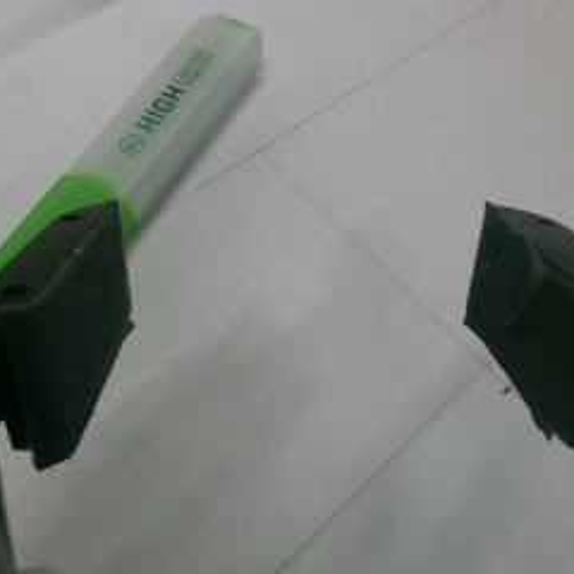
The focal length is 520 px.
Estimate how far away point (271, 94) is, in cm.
17.6
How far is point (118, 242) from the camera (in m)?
0.104
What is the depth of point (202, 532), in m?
0.115
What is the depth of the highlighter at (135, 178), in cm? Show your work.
Real span ≈ 2.5 cm
Opposite edges: (94, 142), (160, 200)
Span in pixels = √((160 − 94)² + (200 − 142)²) = 88 px
Distance from the camera = focal length × real span ÷ span in pixels = 520 × 2.5 ÷ 88 = 14.8 cm
